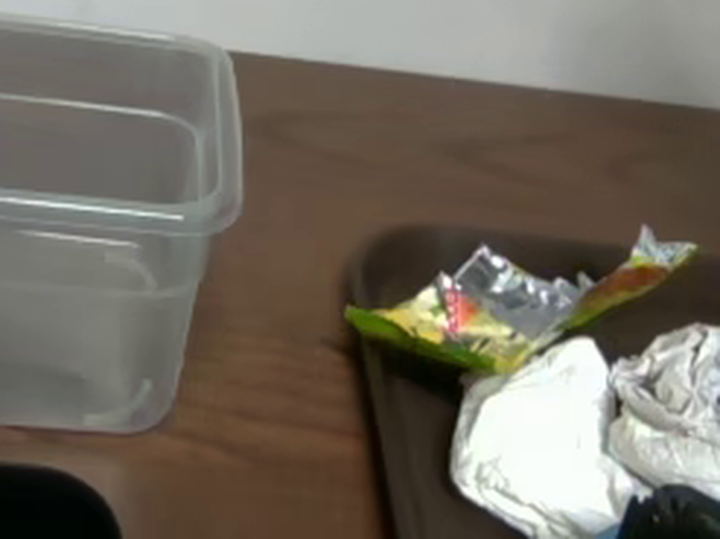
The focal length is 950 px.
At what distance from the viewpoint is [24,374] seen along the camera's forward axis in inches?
11.53

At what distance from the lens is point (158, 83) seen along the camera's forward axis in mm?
364

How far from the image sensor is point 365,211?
47.7 cm

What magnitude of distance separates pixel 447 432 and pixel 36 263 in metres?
0.164

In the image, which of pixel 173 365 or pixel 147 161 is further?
pixel 147 161

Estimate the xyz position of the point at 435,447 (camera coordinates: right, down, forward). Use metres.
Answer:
(0.024, 0.062, 0.348)

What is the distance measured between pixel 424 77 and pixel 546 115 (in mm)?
80

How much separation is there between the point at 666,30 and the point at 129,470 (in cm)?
48.0

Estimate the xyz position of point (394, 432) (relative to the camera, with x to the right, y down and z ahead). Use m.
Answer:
(0.010, 0.056, 0.342)

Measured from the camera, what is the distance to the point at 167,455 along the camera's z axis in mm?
318

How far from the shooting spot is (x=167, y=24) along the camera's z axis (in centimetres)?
58.7

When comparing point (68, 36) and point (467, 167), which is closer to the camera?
point (68, 36)

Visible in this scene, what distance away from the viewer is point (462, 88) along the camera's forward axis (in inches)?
24.66

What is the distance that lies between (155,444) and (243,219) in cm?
15.1

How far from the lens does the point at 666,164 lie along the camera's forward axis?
1.945ft

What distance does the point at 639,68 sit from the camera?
654 millimetres

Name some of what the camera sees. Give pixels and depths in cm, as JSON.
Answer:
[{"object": "tissue", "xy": [613, 429], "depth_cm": 34.5}, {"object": "wrapper", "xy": [497, 298], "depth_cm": 40.4}]

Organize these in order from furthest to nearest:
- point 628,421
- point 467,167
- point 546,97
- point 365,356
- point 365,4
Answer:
1. point 546,97
2. point 365,4
3. point 467,167
4. point 365,356
5. point 628,421
